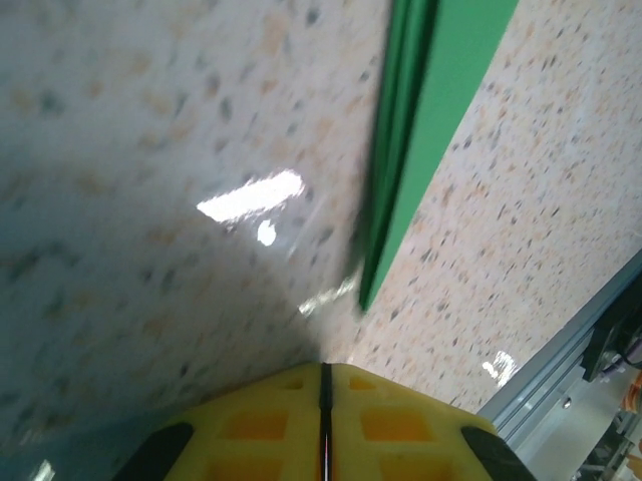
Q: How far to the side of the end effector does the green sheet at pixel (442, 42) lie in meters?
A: right by 0.021m
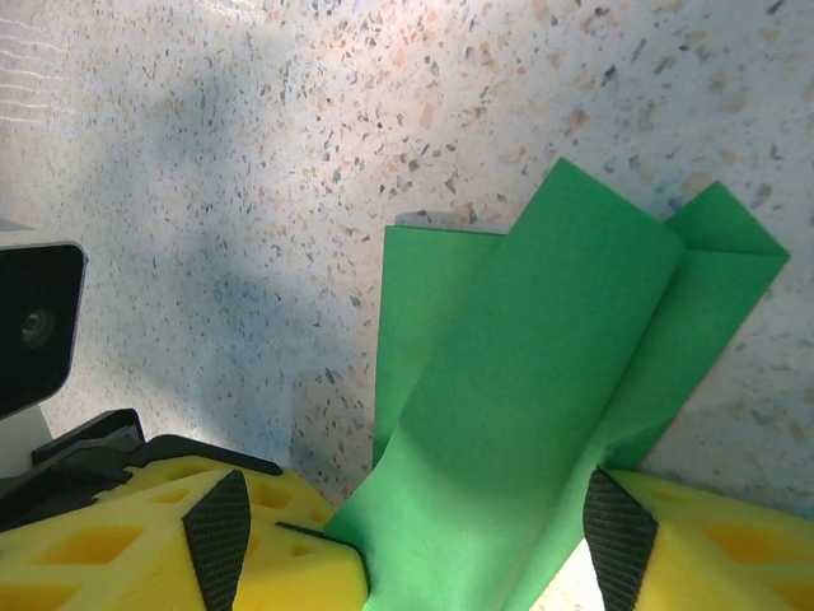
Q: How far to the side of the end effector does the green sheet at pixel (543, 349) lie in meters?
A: right by 0.021m
